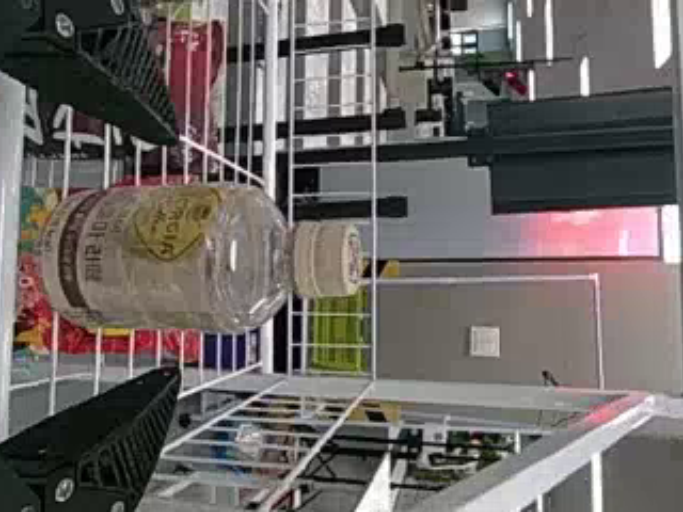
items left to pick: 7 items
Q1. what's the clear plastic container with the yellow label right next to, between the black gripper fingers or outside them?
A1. between the gripper fingers

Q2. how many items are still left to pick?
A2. there are 7 items left to pick.

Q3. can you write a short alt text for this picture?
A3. a clear plastic bottle with a pale cap in front of a white wire rack, seen between two black gripper fingers.

Q4. Estimate the distance from the camera to the bottle located at 167,257. No need to be exact.
A4. 0.2 m

Q5. Compared with the point at 498,135, is the point at 585,227 farther from the camera?
A5. Yes

Q6. Depth of the point at 272,212 from the viewer? No need to be exact.
A6. 0.2 m

Q7. What's the depth of the point at 639,402 in this frame? No need to be exact.
A7. 0.3 m

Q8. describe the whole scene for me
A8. the view is turned sideways, with a clear plastic bottle between two black gripper fingers and white wire racks around it. some colorful packages sit behind the wires. further back there's an indoor space with grey surfaces, bright ceiling lights and a reddish glow.

